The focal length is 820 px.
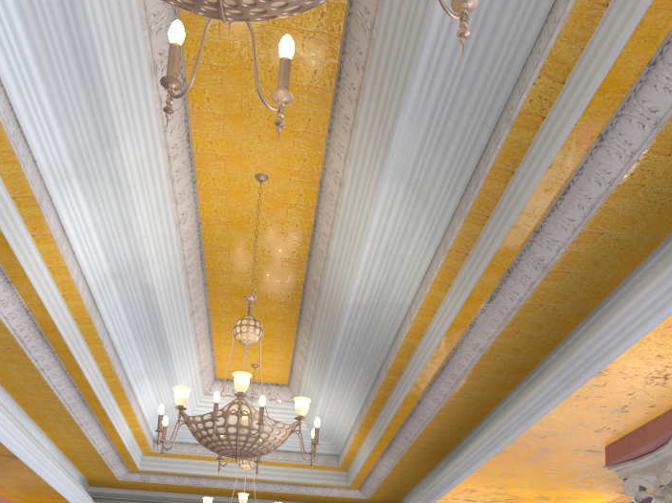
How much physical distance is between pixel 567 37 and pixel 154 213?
3296 mm

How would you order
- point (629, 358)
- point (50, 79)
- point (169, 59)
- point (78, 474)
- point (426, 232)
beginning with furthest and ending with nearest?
point (78, 474) > point (426, 232) > point (50, 79) > point (629, 358) > point (169, 59)

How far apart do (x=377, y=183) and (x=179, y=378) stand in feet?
14.4

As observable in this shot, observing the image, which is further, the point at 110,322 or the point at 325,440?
the point at 325,440

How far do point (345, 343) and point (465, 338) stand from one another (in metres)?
1.97

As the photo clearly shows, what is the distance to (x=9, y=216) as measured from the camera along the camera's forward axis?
5.00 m

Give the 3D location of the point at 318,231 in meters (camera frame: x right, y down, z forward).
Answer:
(-0.14, -0.13, 6.70)

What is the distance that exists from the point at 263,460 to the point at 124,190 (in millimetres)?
5843

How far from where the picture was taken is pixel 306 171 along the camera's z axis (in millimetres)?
6122

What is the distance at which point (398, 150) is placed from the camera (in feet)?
16.4

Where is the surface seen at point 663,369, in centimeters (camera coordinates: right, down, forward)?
(178, 63, 443)

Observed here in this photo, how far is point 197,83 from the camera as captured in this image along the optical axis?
17.7 ft

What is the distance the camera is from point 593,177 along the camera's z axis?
4010mm

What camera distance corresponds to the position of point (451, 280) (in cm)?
555

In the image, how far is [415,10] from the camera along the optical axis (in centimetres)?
417

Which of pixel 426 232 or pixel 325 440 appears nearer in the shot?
pixel 426 232

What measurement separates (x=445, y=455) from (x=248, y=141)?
14.0 ft

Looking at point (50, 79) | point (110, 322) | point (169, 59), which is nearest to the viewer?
point (169, 59)

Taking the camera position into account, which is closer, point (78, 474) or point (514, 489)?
point (514, 489)

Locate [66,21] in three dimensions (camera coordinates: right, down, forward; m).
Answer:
(-1.26, -1.03, 4.27)

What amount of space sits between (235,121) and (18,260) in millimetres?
1632

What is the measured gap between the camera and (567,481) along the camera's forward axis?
692 cm

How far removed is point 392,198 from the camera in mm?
5420
